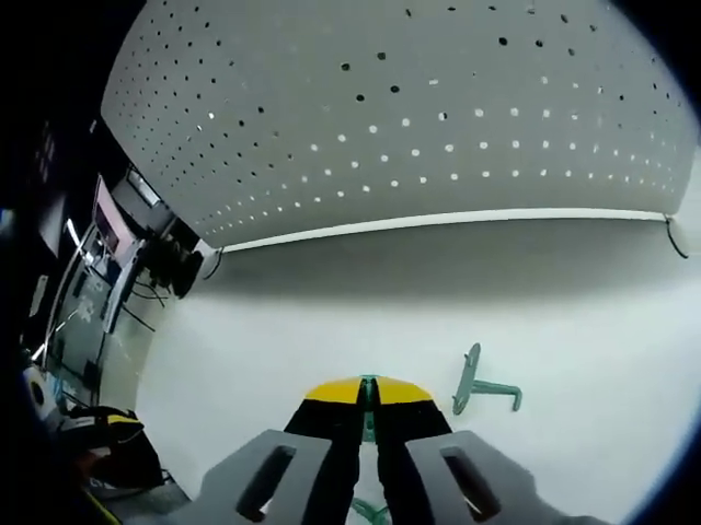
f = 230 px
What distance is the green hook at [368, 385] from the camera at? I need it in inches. 4.0 inches
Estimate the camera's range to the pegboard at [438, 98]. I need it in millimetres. 115 millimetres
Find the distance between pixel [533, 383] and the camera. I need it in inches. 4.1 inches
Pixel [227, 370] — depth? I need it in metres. 0.200 metres
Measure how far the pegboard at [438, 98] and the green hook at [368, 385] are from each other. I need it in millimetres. 173 millimetres
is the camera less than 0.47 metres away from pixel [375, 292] yes
